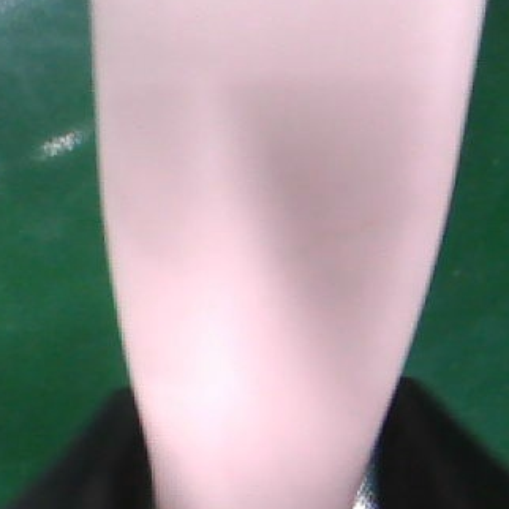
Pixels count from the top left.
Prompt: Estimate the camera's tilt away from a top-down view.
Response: roughly 22 deg

